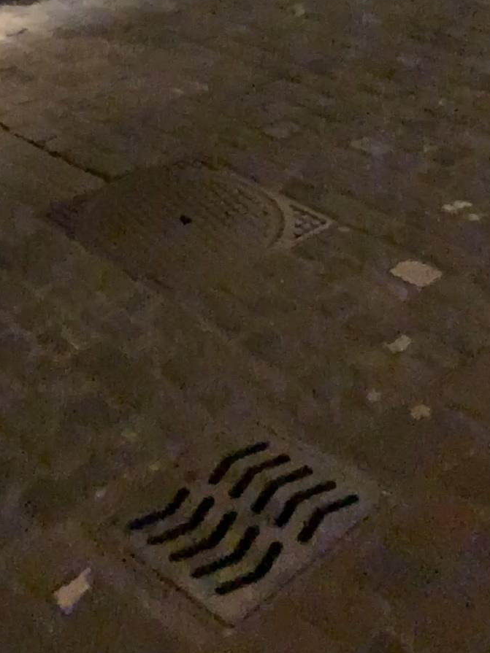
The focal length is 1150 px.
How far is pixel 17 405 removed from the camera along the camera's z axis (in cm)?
209

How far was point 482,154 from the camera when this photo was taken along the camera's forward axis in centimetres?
302

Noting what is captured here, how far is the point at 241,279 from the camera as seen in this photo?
2.49 metres

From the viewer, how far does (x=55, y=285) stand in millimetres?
2435

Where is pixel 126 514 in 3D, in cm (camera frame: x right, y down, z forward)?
(-19, 30, 187)

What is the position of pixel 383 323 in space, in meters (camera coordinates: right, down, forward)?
(0.28, -0.01, 2.36)

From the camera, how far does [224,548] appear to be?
1816 mm

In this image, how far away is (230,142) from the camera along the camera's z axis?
3047 millimetres

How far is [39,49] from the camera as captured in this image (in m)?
3.58

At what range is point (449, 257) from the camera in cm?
258

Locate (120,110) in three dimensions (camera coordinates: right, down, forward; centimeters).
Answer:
(-35, -61, 320)

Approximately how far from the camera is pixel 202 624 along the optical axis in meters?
1.68
